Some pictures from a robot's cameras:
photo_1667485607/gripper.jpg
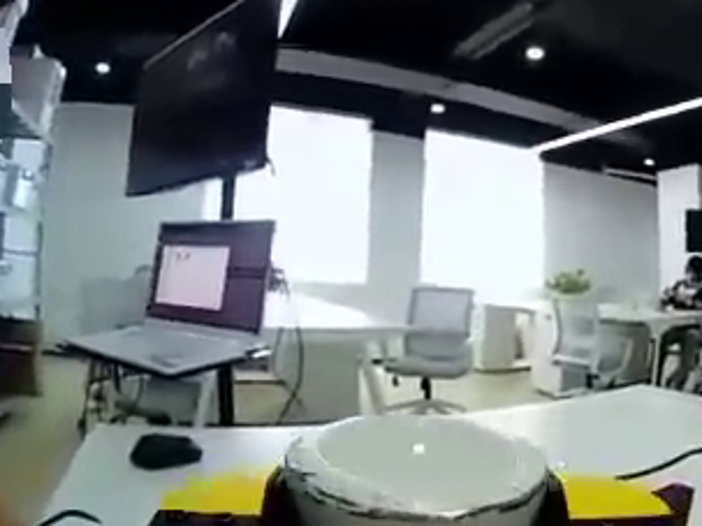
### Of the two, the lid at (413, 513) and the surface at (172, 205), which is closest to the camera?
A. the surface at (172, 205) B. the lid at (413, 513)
B

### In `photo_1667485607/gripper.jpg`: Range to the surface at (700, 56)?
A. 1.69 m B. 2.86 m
B

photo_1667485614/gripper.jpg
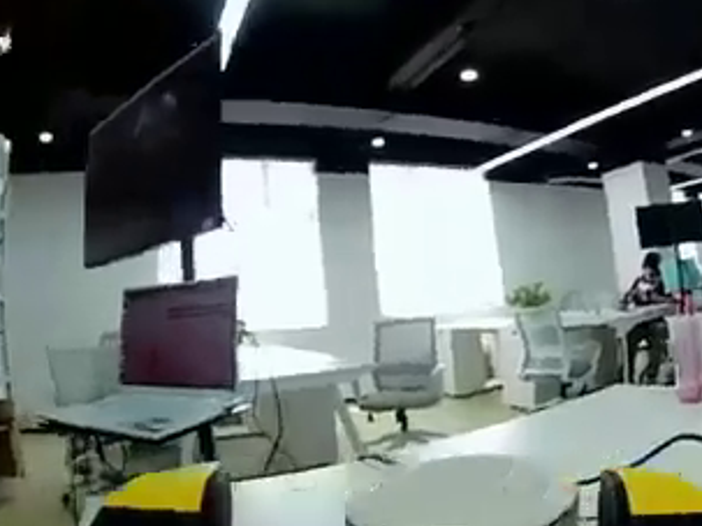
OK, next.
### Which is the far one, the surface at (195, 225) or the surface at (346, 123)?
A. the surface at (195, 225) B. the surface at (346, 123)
B

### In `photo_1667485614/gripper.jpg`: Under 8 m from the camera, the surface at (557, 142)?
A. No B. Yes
B

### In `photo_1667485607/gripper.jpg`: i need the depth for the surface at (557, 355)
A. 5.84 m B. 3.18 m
B

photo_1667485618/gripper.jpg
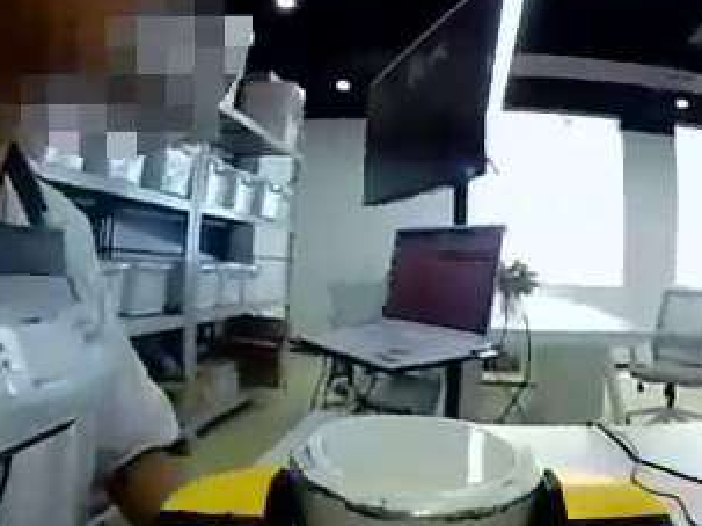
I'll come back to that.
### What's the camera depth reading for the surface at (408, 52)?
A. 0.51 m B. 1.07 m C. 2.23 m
B

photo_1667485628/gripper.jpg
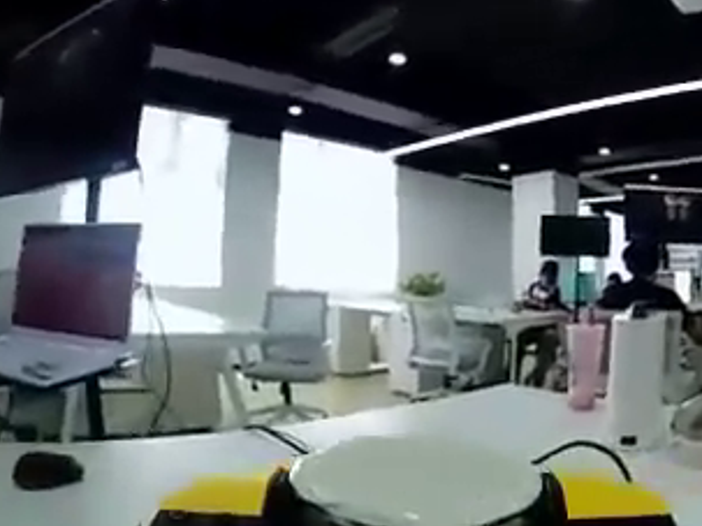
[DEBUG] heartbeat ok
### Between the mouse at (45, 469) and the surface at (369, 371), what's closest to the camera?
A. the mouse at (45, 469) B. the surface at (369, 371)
A

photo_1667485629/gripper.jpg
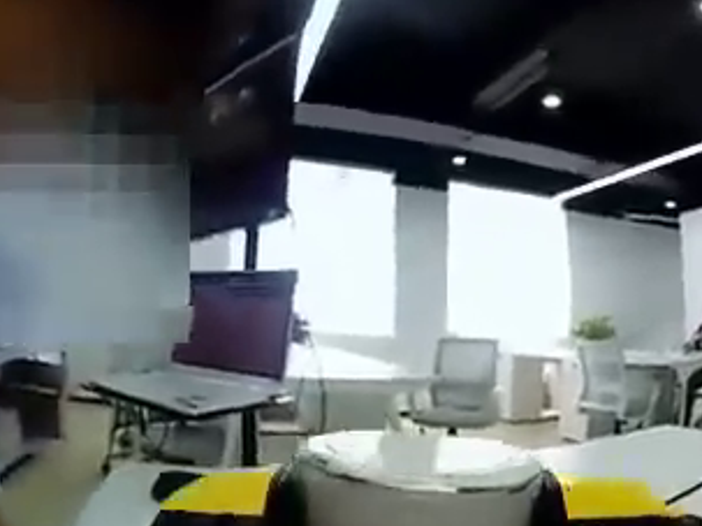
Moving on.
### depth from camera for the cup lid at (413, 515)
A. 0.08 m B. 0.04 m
A

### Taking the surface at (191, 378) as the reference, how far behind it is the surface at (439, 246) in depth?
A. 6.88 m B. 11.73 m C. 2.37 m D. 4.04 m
D

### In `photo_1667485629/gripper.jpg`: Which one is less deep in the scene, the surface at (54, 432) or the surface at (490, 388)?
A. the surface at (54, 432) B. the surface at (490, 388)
A

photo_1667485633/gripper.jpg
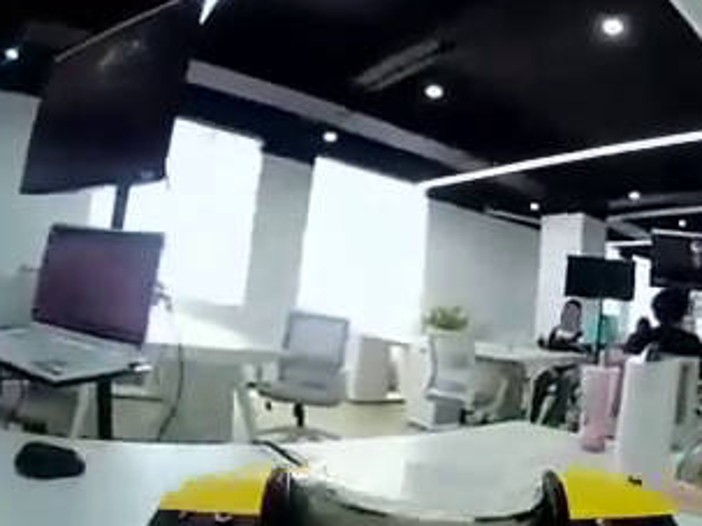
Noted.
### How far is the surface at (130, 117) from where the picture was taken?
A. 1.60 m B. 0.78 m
B

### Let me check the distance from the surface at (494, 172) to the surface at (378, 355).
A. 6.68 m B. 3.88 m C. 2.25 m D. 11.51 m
C

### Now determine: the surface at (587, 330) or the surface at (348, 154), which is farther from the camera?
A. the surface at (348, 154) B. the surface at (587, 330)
A

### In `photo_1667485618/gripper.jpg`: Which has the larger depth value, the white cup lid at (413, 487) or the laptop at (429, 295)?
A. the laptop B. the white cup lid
A

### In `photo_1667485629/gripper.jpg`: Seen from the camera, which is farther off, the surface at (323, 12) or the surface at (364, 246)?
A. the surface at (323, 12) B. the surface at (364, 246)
B

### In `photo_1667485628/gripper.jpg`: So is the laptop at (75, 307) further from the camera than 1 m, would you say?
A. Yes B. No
B

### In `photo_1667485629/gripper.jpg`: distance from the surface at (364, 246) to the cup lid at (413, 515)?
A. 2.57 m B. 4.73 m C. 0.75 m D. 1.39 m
B

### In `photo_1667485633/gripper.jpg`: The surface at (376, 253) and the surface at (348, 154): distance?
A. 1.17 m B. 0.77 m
A

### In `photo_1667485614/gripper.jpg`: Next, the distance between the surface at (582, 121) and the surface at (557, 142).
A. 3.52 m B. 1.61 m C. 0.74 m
C

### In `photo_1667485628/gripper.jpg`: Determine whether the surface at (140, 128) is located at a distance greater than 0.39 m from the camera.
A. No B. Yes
B

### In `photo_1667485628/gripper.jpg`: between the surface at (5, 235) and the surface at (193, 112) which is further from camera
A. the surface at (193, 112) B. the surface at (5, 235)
A

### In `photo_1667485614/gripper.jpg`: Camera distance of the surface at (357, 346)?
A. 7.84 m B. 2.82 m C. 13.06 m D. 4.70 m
D

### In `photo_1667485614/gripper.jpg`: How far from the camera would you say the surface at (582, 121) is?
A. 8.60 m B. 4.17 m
B

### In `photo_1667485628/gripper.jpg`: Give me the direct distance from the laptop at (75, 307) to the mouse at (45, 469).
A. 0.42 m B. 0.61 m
A

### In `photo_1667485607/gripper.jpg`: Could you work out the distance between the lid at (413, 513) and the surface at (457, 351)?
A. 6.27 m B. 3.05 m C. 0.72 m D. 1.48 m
B

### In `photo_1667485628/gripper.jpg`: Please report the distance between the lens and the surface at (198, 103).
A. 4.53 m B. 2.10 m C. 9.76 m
A

